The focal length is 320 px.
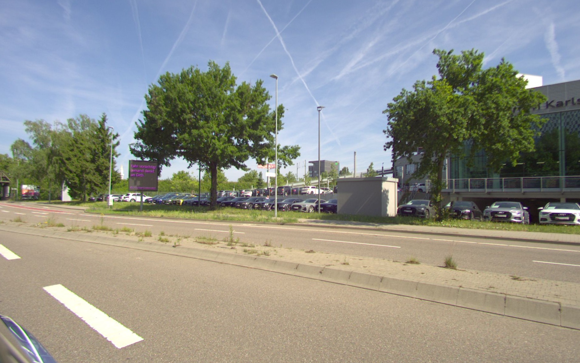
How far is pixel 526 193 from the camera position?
30016 mm

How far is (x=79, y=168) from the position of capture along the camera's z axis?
46431mm

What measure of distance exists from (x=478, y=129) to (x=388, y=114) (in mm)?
3963

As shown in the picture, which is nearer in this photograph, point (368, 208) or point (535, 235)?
point (535, 235)

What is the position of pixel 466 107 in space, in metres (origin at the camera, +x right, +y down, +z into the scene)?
(7.82, -3.18, 14.33)

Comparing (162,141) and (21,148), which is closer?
(162,141)

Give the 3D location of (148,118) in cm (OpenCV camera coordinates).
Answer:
(-1190, -517, 2665)

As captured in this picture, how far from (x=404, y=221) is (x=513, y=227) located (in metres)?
4.95

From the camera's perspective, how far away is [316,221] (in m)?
19.6

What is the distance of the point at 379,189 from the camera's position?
21865 mm

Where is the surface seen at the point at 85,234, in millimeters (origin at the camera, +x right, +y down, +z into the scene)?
(-6537, 1650, 10033)

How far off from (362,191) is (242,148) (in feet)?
48.4

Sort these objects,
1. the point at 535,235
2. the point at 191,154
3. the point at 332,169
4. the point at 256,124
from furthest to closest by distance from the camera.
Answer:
the point at 332,169 → the point at 191,154 → the point at 256,124 → the point at 535,235

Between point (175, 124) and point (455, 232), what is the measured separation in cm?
2049

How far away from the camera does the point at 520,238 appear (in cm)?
1196

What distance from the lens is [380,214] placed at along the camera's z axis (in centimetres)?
2179

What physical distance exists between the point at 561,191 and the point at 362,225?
69.4ft

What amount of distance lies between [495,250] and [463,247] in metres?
0.82

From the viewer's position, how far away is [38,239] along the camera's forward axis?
1018 centimetres

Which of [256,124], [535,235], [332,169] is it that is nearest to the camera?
[535,235]

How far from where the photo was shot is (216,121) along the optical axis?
1039 inches

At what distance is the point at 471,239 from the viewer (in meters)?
12.1

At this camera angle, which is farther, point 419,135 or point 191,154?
point 191,154
